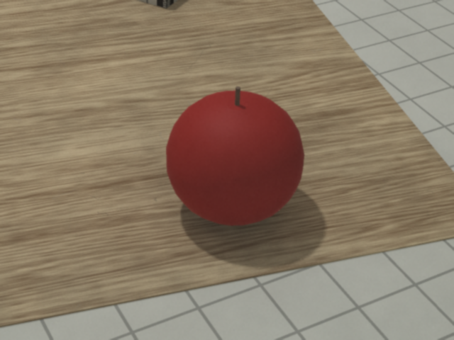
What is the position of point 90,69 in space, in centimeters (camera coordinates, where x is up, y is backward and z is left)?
(6.8, -61.3, 9.2)

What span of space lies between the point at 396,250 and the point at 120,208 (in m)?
0.150

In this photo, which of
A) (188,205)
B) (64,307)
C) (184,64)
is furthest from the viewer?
(184,64)

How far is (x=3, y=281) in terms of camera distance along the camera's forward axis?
45.0 cm

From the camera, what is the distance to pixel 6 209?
0.494 meters

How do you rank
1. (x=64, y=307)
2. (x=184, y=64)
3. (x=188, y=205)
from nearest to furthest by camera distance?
(x=64, y=307)
(x=188, y=205)
(x=184, y=64)

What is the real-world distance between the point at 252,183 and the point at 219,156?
0.069 feet

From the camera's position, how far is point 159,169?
0.527 metres

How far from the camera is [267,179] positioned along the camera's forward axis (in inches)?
17.73

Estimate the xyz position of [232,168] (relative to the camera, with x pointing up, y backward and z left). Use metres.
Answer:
(0.001, -0.445, -0.003)

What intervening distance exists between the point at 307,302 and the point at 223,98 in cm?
11.2

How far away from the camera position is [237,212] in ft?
1.503

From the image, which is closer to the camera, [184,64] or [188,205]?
[188,205]

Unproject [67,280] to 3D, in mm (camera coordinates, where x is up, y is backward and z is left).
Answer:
(-55, -452, 79)

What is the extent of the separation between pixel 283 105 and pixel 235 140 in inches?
5.67

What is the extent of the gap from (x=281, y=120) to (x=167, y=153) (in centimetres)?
6.2

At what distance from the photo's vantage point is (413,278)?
462 millimetres

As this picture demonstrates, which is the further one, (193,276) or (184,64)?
(184,64)

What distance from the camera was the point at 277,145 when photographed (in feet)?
1.485

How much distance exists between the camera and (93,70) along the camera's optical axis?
612 mm

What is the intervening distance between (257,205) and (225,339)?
0.071m

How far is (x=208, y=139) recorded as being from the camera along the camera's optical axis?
449mm
